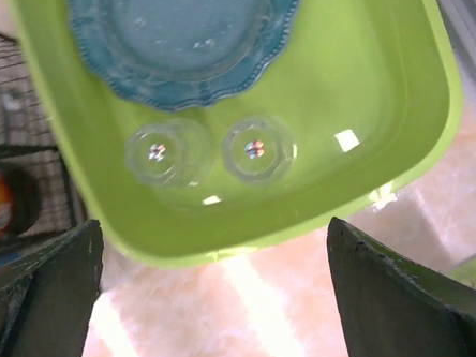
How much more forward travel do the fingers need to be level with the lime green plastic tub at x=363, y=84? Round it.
Roughly 20 centimetres.
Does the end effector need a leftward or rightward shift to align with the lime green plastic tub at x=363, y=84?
Right.
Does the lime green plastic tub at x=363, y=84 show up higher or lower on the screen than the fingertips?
Higher.
